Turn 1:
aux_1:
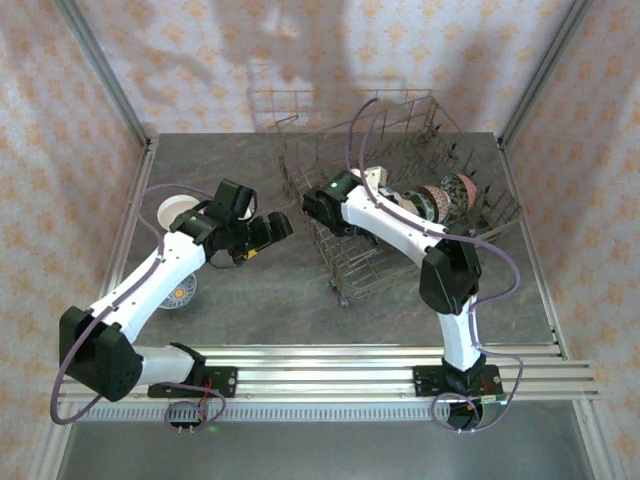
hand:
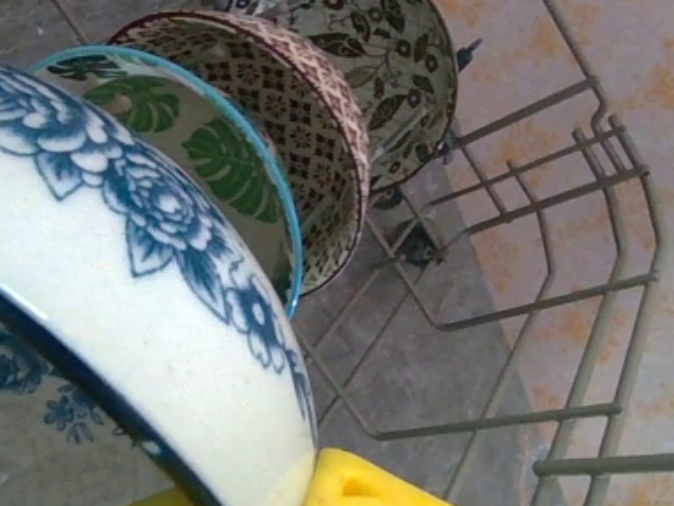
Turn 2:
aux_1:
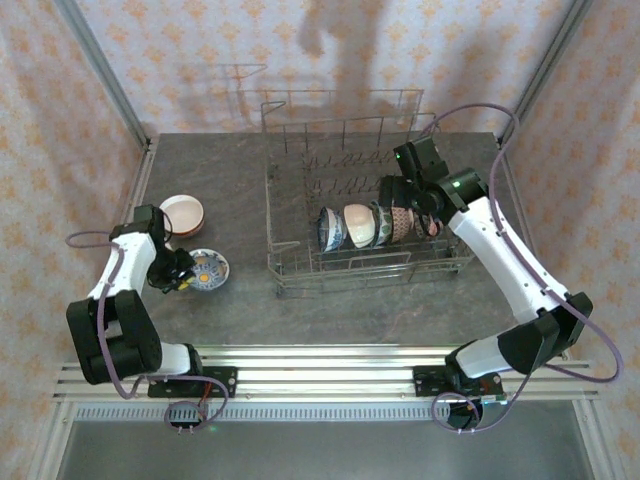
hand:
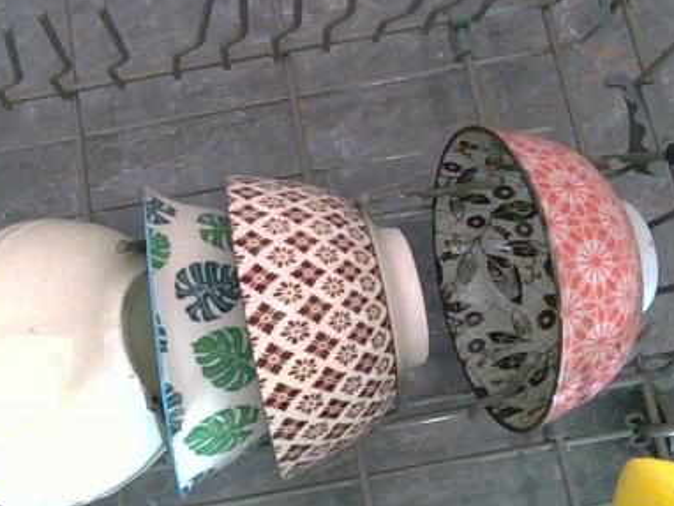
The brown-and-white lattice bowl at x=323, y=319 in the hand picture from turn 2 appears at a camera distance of 21.9cm.
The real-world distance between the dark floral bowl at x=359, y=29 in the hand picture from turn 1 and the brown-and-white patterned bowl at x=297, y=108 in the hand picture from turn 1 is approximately 13.9cm.
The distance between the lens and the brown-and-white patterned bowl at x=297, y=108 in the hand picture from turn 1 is 22.5cm.
